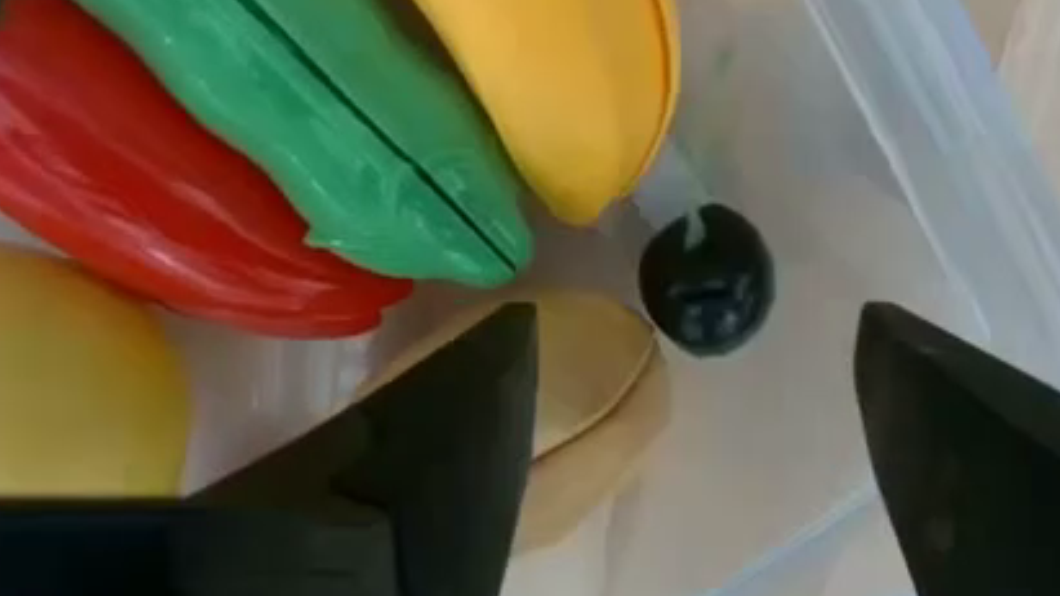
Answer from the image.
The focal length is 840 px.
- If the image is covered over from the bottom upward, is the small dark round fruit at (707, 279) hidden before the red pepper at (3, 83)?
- yes
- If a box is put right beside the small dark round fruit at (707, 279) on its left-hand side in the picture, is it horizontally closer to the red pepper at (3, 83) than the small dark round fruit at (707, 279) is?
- yes
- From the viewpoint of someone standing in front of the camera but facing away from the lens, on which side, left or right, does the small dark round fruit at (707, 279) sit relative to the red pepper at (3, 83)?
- right
